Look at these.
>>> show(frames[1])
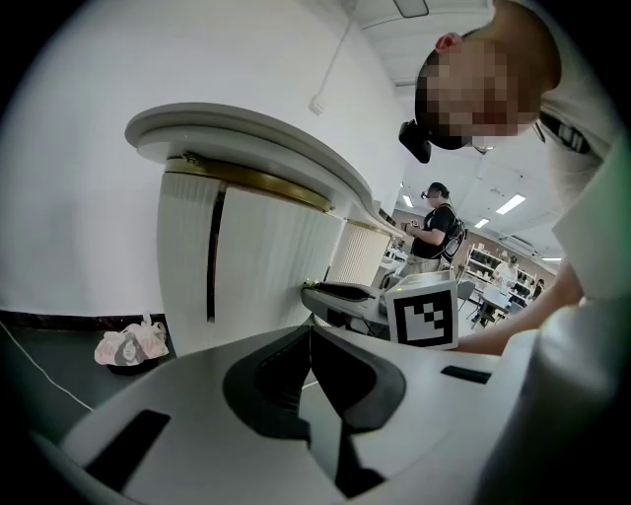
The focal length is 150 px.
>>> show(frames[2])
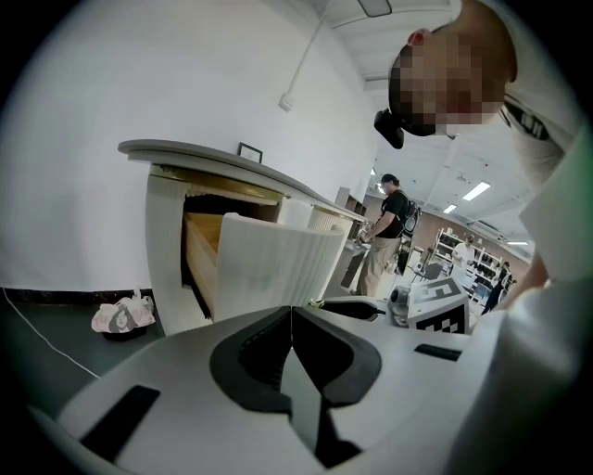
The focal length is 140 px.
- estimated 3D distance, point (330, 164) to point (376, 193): 526.8 cm
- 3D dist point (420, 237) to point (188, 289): 616.9 cm
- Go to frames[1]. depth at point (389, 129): 128.9 cm
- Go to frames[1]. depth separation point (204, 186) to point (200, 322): 5.7 cm
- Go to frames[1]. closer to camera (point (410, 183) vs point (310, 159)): Point (310, 159)
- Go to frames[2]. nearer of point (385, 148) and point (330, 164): Point (330, 164)
